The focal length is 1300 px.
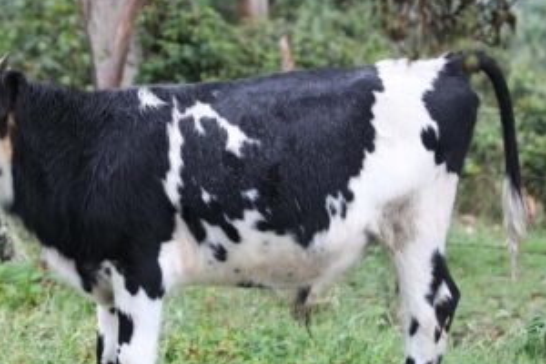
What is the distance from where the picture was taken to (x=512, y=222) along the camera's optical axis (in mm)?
6041

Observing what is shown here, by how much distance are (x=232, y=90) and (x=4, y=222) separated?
140 inches

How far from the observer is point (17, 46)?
1360 cm

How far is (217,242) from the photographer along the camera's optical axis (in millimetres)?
5543

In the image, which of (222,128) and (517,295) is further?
(517,295)

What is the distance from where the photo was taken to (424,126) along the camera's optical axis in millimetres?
5758

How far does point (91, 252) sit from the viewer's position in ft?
17.7

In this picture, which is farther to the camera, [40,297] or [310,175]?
[40,297]

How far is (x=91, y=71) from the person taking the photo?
1262cm

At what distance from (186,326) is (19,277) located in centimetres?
141

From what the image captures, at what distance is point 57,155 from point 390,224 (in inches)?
59.3

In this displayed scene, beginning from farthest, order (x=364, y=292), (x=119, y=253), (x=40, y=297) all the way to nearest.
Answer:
(x=364, y=292) > (x=40, y=297) > (x=119, y=253)

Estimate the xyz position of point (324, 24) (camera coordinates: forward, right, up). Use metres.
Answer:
(18.42, 0.73, 2.23)

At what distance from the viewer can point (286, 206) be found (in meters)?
5.55

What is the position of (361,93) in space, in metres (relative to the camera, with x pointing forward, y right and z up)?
(5.73, 0.39, 0.39)

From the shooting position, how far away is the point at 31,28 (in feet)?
45.4

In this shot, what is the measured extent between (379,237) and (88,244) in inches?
51.4

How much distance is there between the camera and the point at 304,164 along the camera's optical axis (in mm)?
5575

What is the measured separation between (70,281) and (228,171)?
0.83m

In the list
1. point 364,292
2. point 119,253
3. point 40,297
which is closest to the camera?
point 119,253

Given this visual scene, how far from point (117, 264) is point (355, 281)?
4.89 metres

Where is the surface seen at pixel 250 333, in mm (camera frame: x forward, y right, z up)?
(7091, -125, -824)

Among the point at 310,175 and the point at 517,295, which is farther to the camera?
the point at 517,295
